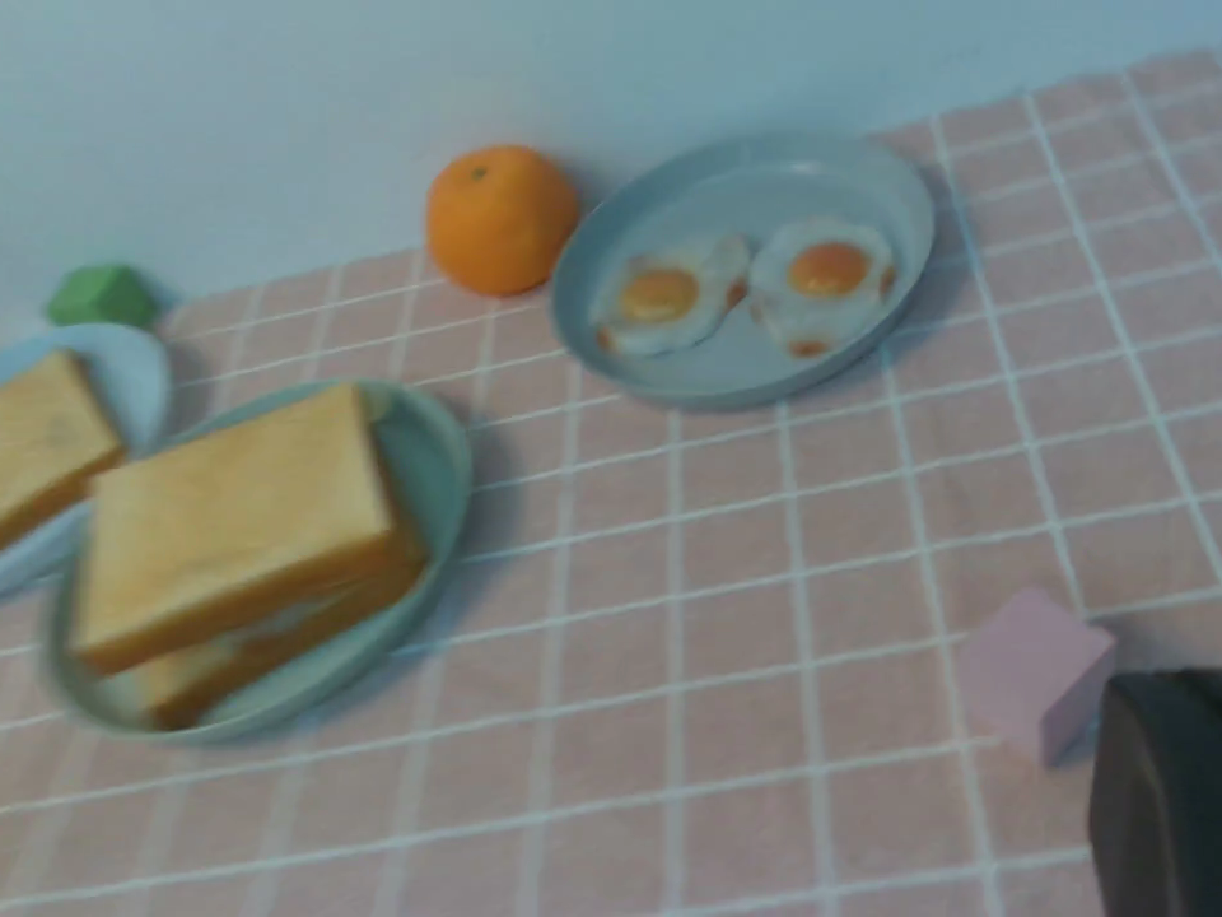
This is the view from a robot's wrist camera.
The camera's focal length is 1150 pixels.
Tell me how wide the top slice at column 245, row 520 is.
0.122 m
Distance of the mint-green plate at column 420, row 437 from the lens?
0.541 m
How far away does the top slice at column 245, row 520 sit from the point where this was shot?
0.465 m
